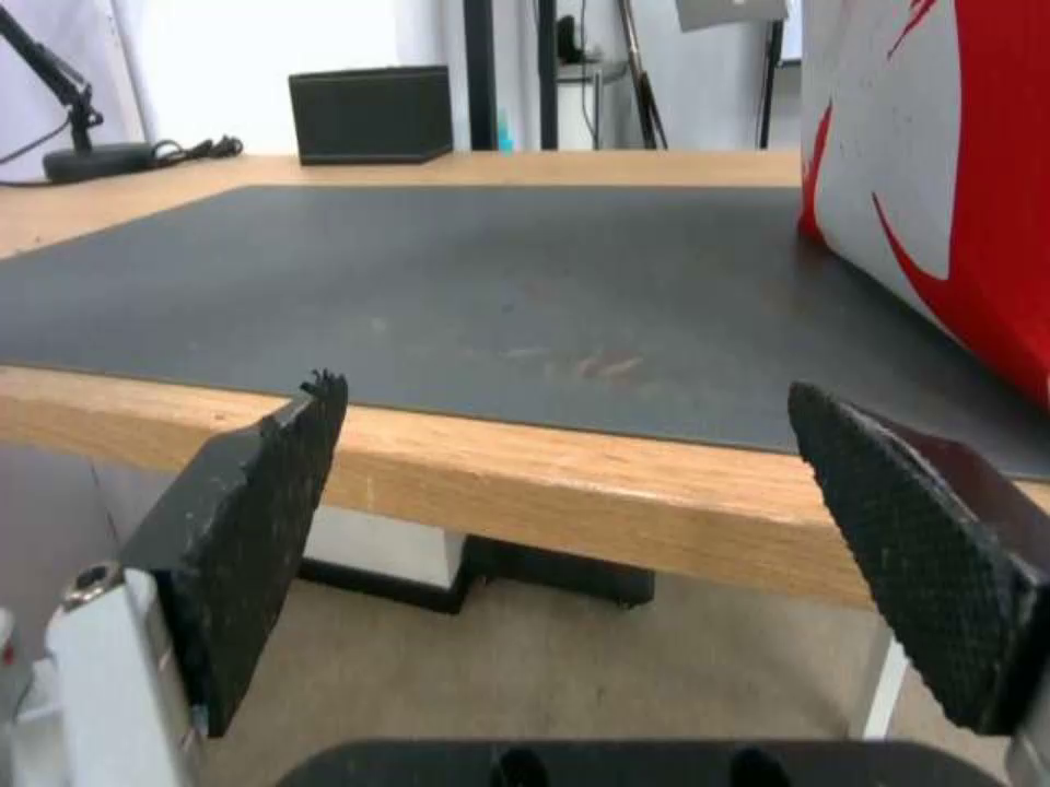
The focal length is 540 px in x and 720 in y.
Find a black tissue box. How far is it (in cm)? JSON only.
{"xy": [377, 116], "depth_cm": 74.6}
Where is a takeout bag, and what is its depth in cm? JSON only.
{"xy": [924, 91], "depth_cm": 19.7}
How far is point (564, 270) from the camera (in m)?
0.347
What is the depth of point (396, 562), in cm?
127.6
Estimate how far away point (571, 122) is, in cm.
179.4
